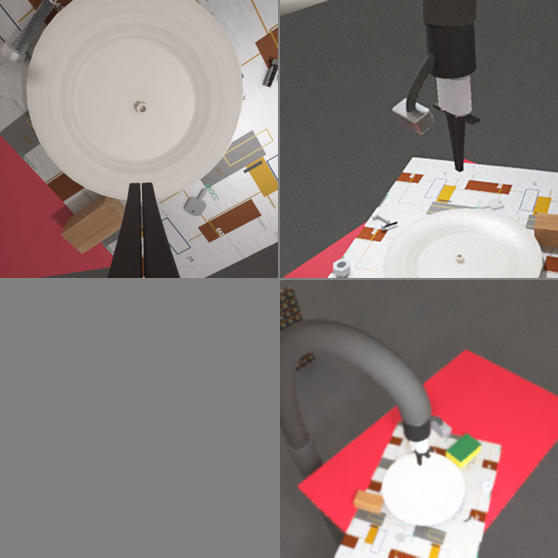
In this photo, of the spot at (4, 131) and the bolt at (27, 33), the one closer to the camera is the bolt at (27, 33).
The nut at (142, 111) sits 264mm from the camera.
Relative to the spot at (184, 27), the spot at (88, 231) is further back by 59mm.
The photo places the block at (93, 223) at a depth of 285mm.
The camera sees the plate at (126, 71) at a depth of 255mm.
